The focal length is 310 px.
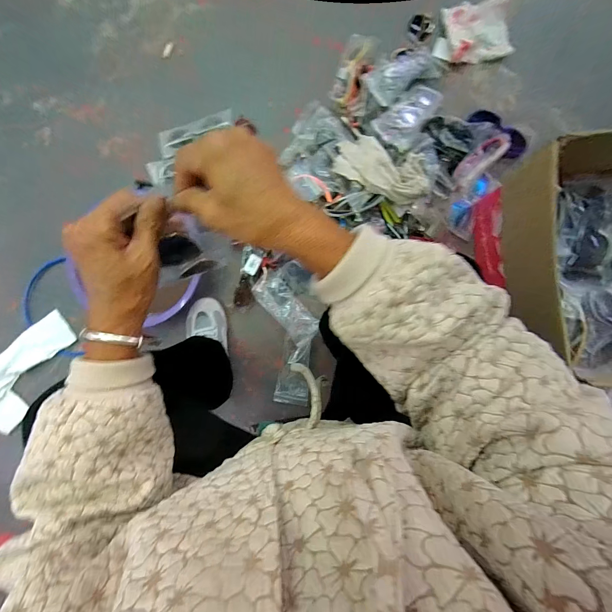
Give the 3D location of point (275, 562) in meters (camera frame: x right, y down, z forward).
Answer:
(-0.014, 0.118, 0.134)

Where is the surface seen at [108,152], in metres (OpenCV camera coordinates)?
(-0.521, -0.400, 0.788)

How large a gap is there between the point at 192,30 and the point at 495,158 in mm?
821

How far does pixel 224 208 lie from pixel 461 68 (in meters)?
0.86

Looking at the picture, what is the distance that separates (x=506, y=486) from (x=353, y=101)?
32.34 inches

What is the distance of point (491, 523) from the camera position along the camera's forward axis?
12.6 centimetres

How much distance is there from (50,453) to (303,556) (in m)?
0.20

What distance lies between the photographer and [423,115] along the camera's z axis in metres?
0.72

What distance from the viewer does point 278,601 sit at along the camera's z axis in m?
0.12

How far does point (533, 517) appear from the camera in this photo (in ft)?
0.38

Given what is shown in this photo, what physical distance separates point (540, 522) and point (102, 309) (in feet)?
0.93

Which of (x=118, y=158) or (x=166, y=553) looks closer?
(x=166, y=553)

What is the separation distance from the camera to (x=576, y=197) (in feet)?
2.00

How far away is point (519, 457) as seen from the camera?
162 millimetres

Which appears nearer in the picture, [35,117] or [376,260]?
[376,260]

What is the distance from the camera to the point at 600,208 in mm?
588

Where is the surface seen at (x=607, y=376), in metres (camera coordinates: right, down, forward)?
(0.572, 0.137, 0.618)

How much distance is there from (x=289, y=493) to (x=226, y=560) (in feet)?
0.17

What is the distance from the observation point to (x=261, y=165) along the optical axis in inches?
8.67

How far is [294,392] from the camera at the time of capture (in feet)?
2.36

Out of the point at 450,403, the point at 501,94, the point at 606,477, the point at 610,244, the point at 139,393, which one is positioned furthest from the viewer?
the point at 501,94

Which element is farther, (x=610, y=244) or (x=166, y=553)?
(x=610, y=244)

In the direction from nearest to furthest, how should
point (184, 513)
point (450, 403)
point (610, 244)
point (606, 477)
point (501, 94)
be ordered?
1. point (606, 477)
2. point (184, 513)
3. point (450, 403)
4. point (610, 244)
5. point (501, 94)
